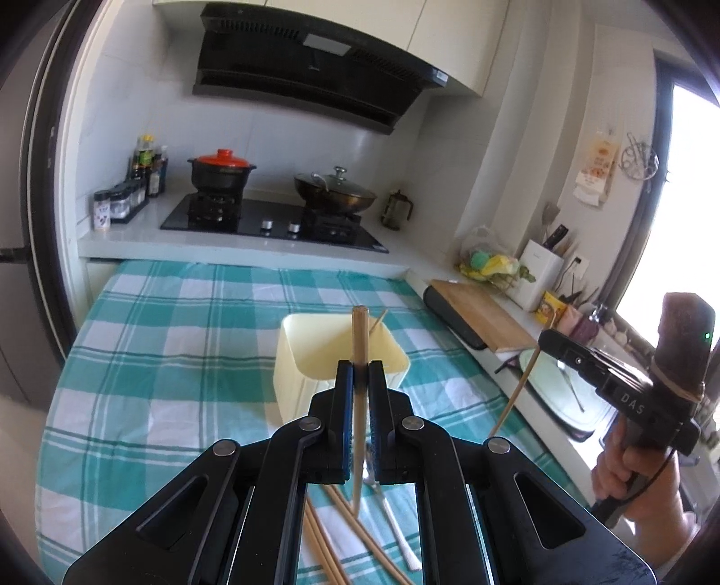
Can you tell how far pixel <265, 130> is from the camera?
38.8 in.
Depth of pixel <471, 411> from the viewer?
19.2 in.
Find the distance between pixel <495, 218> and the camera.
40.9 in.
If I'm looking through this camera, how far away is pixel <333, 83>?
33.2 in.
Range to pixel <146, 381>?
12.7 in.
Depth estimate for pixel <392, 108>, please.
38.7 in.
